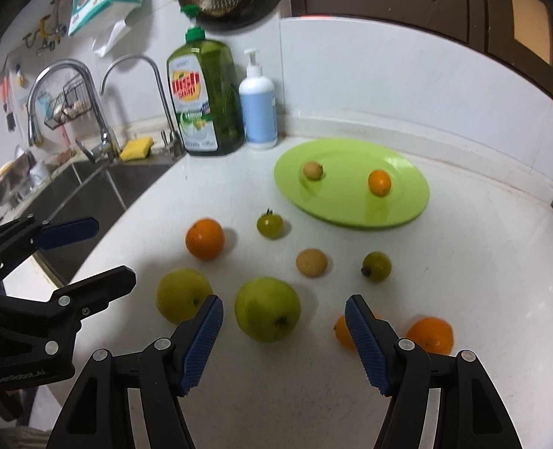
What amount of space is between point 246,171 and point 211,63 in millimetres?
192

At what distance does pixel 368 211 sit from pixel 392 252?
58 mm

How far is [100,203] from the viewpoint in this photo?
38.7 cm

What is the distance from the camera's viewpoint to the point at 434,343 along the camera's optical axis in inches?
4.68

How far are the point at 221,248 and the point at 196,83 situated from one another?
0.890ft

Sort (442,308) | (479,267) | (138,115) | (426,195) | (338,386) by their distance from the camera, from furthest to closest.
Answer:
(138,115) > (426,195) > (479,267) > (442,308) > (338,386)

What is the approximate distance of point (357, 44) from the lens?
29.1 cm

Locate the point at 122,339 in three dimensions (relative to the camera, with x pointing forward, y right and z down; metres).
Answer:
(0.168, -0.152, 0.110)

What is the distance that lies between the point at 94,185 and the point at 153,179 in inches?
9.33

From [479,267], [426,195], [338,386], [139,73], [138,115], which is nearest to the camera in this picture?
[338,386]

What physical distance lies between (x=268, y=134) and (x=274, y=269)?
0.262 meters

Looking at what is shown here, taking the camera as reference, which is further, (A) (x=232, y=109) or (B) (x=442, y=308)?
(A) (x=232, y=109)

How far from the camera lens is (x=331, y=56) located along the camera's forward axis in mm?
323

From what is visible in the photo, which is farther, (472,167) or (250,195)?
(472,167)

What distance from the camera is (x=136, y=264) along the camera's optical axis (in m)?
0.237

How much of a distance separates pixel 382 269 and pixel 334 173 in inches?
7.21

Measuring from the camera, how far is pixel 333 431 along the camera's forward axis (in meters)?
0.111

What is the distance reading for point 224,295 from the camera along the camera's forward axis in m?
0.204

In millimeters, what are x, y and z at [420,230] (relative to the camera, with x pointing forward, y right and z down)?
(242, 173, 6)

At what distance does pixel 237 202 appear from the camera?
0.988 feet

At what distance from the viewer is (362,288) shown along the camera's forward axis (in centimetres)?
19.7

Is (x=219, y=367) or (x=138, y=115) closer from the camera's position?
(x=219, y=367)

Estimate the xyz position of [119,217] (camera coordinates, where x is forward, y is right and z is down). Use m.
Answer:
(0.326, -0.264, -0.015)
